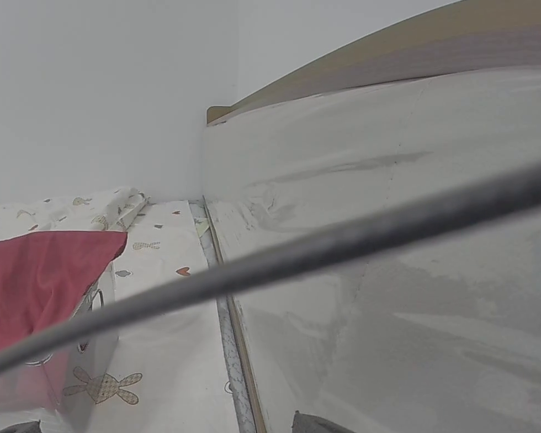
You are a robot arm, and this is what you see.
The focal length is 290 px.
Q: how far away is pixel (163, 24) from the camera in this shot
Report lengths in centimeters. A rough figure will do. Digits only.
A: 109
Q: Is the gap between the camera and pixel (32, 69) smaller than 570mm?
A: no
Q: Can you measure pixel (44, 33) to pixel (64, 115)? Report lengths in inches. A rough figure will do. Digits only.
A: 15
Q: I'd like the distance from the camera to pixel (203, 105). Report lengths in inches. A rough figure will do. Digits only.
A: 48
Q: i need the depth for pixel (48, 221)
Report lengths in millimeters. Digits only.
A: 799
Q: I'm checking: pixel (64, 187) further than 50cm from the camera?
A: yes
